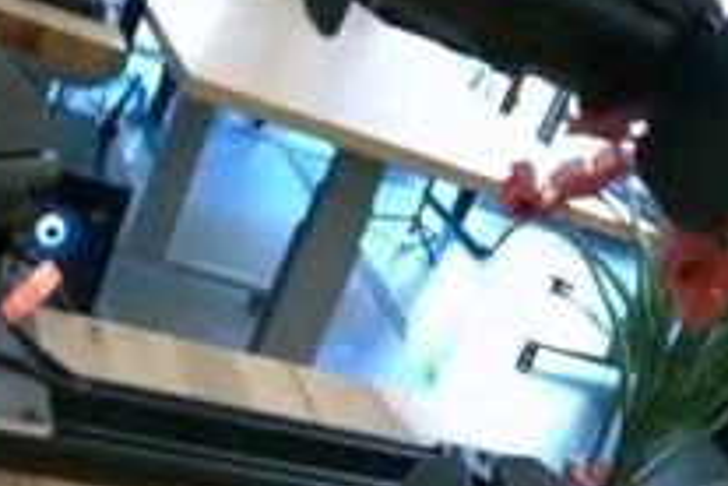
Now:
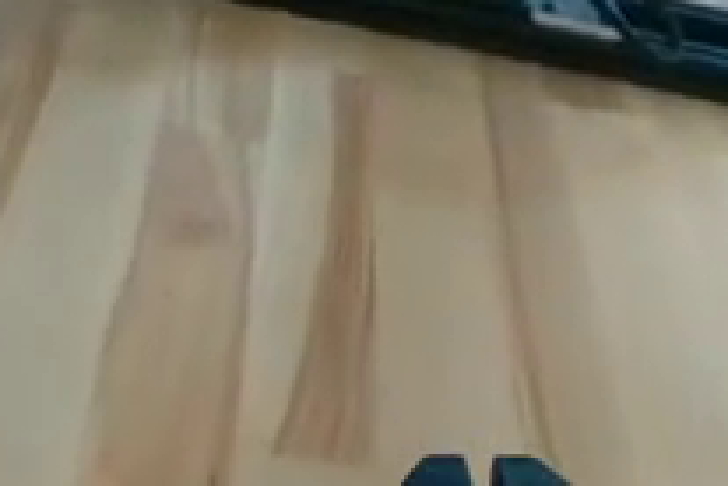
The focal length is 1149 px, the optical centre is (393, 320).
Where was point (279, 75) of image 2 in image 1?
out of view
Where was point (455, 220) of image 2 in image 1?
out of view
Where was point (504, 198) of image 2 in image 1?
out of view
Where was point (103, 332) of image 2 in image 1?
out of view
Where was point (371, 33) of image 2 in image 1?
out of view
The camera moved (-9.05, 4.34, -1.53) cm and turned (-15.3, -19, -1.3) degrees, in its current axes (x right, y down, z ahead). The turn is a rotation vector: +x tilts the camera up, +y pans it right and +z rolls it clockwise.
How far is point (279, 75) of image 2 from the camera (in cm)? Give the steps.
Match in image 1: out of view, so can't triangulate
Depth: about 50.0 cm
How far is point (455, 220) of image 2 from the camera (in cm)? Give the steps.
Match in image 1: out of view, so can't triangulate
Depth: about 45.1 cm
